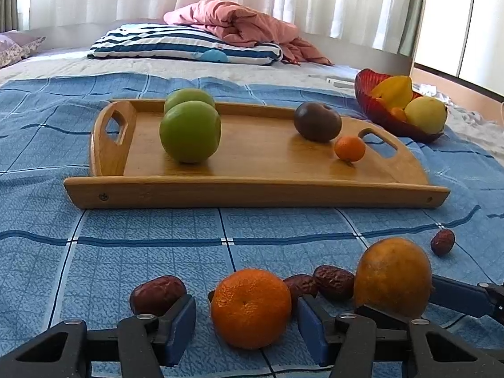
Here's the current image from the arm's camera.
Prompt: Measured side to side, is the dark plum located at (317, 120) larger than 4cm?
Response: Yes

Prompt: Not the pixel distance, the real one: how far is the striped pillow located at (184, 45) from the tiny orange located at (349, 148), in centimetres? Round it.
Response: 89cm

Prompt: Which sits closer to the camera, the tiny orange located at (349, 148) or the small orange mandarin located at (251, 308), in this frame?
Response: The small orange mandarin

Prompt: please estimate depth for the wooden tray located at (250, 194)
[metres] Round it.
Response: 0.26m

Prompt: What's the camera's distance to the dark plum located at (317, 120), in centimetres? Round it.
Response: 40cm

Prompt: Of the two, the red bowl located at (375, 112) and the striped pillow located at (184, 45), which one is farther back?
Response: The striped pillow

